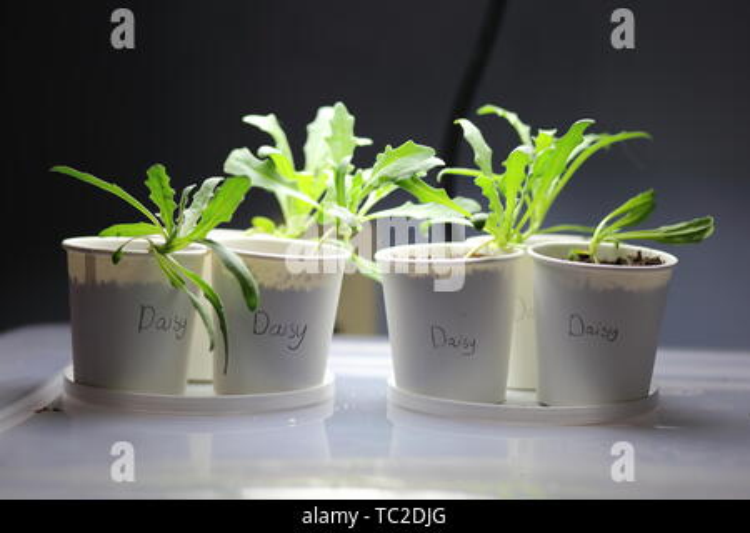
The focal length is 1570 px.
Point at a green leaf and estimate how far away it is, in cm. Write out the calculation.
Pixel: (210, 300)
Endpoints: (167, 255), (227, 370)
Size in pixels = √((227 - 167)² + (370 - 255)²) = 130 px
Real size ≈ 6.7 cm
Distance = focal length × real size / size in pixels = 1570 × 6.7 / 130 = 80.9 cm
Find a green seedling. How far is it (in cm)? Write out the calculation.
Pixel: (527, 174)
Endpoints: (470, 219), (644, 132)
Size in pixels = √((644 - 470)² + (219 - 132)²) = 195 px
Real size ≈ 10.7 cm
Distance = focal length × real size / size in pixels = 1570 × 10.7 / 195 = 86.1 cm
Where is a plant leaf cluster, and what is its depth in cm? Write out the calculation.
Pixel: (182, 235)
Endpoints: (69, 167), (249, 308)
Size in pixels = √((249 - 69)² + (308 - 167)²) = 229 px
Real size ≈ 12.0 cm
Distance = focal length × real size / size in pixels = 1570 × 12.0 / 229 = 82.3 cm
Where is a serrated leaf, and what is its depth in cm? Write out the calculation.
Pixel: (107, 189)
Endpoints: (57, 165), (160, 222)
Size in pixels = √((160 - 57)² + (222 - 165)²) = 118 px
Real size ≈ 6.1 cm
Distance = focal length × real size / size in pixels = 1570 × 6.1 / 118 = 81.2 cm
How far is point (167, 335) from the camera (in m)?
0.843
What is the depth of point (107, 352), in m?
0.841
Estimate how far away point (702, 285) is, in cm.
108.0
